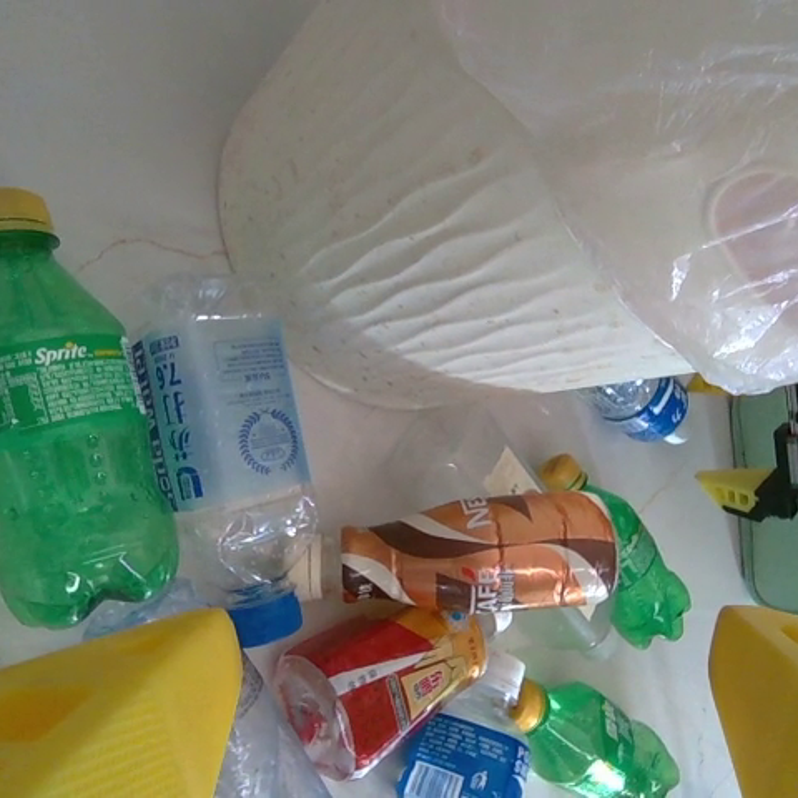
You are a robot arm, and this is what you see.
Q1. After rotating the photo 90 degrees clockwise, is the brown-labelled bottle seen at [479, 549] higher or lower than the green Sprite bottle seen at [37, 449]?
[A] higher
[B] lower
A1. [B] lower

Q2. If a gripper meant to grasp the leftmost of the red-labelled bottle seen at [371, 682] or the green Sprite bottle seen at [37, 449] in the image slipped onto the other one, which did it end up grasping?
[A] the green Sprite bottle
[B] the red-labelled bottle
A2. [B] the red-labelled bottle

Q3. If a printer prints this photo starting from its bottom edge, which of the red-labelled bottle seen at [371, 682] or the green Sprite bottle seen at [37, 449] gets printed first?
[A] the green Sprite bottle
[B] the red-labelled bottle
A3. [B] the red-labelled bottle

